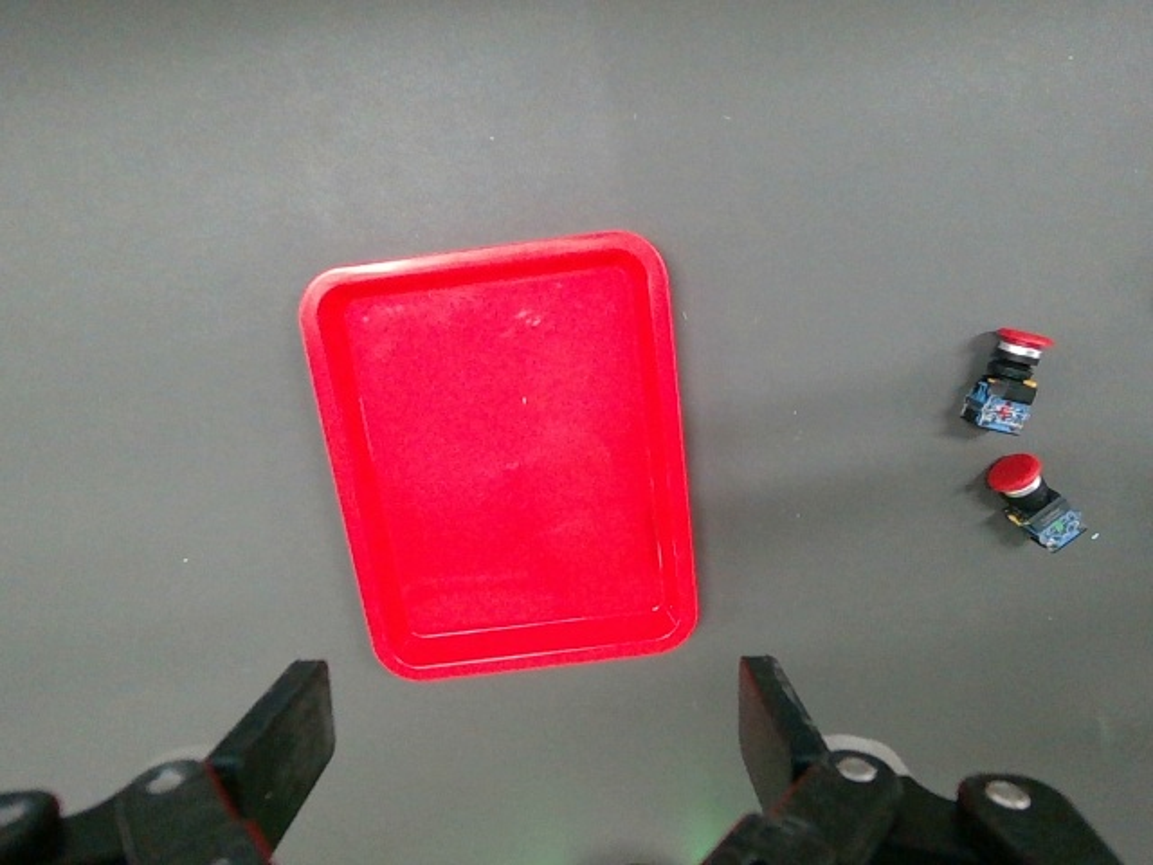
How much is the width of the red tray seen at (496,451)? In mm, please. Approximately 270 millimetres.
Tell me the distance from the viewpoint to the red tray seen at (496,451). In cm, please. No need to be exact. About 55 centimetres from the camera.
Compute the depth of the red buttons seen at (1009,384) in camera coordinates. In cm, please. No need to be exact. It's roughly 52 centimetres from the lens.
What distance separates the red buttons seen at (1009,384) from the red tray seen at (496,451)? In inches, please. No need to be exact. About 15 inches.
